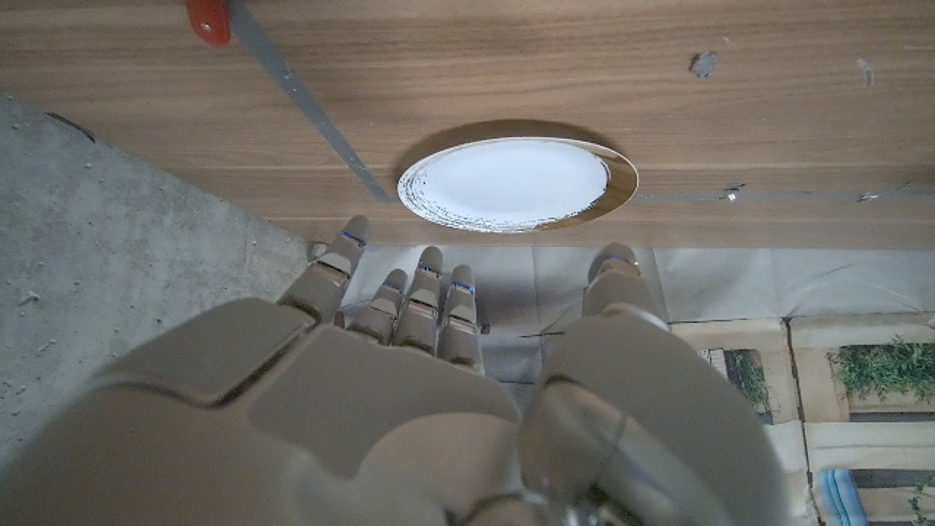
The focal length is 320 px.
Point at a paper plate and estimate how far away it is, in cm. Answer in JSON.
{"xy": [514, 184], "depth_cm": 37.9}
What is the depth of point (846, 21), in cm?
17.4
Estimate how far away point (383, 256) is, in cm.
70.6
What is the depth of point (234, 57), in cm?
20.7
